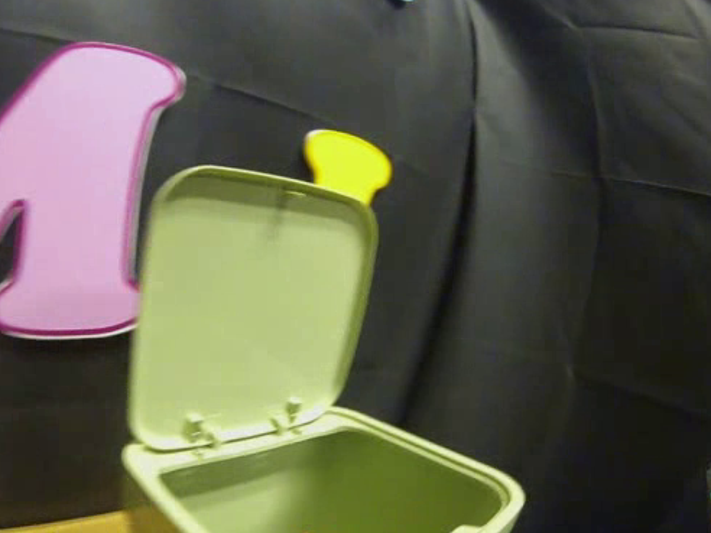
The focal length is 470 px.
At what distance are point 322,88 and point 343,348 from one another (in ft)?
1.286

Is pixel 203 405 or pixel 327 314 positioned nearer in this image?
pixel 203 405

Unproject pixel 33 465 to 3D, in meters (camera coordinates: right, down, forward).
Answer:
(-0.303, 0.221, 0.329)

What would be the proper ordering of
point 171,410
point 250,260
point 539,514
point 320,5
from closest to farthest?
point 171,410
point 250,260
point 320,5
point 539,514

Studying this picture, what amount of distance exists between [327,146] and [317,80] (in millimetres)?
100

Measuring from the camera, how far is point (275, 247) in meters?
0.294

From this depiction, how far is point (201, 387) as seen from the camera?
0.844ft

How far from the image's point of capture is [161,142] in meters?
0.393

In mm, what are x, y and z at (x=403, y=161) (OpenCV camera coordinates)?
(88, -193, 742)

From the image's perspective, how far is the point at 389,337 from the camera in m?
0.796

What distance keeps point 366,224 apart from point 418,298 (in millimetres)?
515

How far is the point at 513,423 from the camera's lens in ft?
2.777

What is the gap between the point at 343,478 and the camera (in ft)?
1.069

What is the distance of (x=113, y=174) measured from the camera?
0.357m

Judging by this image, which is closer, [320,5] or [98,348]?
[98,348]

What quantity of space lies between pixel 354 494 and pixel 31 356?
0.303 metres

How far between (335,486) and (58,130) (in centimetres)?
40.3

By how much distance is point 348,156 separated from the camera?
613mm

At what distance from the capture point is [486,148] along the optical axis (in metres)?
0.938

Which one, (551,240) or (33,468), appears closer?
(33,468)

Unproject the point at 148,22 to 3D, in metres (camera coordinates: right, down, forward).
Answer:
(-0.167, -0.281, 0.365)

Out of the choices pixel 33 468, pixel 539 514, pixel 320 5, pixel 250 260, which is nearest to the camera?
pixel 250 260

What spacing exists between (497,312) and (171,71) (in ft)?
2.449
